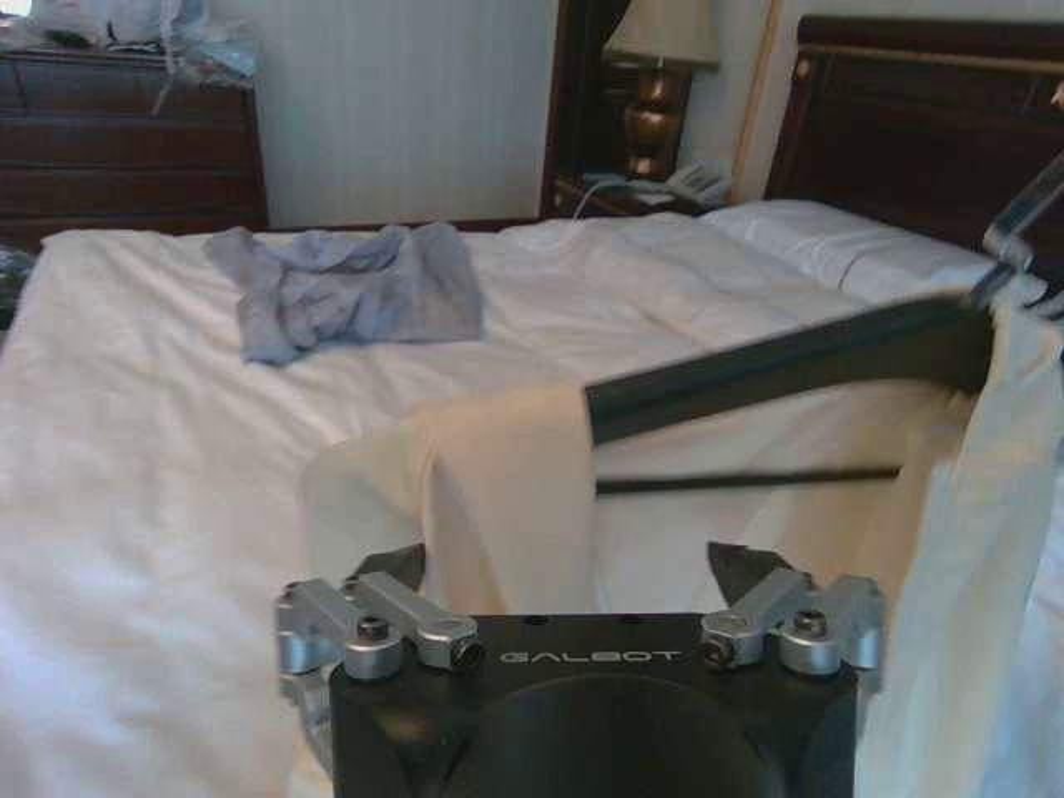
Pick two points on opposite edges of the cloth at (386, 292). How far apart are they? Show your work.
Actual size ≈ 42.5 cm
Opposite edges: (243, 296), (477, 290)
Size in the image = √((477 − 243)² + (296 − 290)²) = 234 px
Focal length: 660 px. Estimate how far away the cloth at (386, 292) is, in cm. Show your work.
Distance = focal length × actual size ÷ size in the image = 660 × 42.5 ÷ 234 = 119.9 cm
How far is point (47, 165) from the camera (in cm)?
240.4
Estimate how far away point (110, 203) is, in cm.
254.9
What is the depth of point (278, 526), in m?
0.665
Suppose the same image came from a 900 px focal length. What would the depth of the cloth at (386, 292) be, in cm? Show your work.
Distance = focal length × actual size ÷ size in the image = 900 × 42.5 ÷ 234 = 163.5 cm
